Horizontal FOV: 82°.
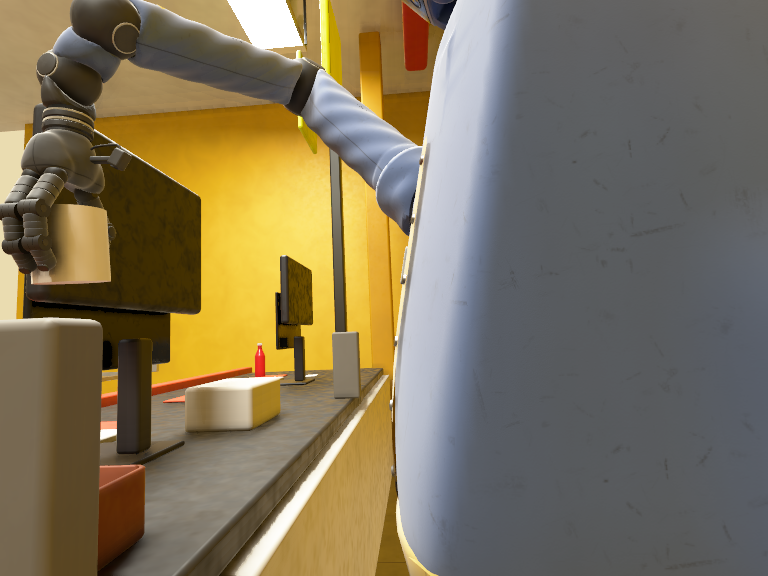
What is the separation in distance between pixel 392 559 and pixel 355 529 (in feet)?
3.106

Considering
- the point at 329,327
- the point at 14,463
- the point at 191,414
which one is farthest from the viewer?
the point at 329,327

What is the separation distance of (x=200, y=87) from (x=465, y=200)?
565.4 cm

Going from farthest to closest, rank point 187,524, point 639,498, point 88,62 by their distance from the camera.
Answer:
1. point 187,524
2. point 88,62
3. point 639,498

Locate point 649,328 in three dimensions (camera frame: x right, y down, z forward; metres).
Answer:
(0.140, 0.021, 0.232)

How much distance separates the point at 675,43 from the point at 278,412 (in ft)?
5.205

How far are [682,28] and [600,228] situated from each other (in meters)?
0.125

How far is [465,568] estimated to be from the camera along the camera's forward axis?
23.5 centimetres

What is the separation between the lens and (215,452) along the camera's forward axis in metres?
1.116

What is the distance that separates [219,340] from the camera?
5.153 meters

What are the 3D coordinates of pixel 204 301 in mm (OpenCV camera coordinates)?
(-2126, 160, 5216)

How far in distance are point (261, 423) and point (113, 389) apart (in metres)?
4.728

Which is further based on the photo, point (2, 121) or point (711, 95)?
point (2, 121)

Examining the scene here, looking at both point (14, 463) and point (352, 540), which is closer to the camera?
point (14, 463)

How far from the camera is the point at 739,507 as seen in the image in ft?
0.712

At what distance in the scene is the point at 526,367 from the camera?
235 mm

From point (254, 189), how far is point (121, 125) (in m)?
1.945

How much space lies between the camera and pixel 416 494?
271 mm

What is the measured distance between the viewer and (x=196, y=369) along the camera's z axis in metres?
5.137

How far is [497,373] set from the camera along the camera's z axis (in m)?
0.237

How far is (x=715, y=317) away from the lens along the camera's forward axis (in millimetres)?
227

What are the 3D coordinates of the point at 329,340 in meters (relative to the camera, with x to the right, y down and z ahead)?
(-0.626, 0.603, 5.060)
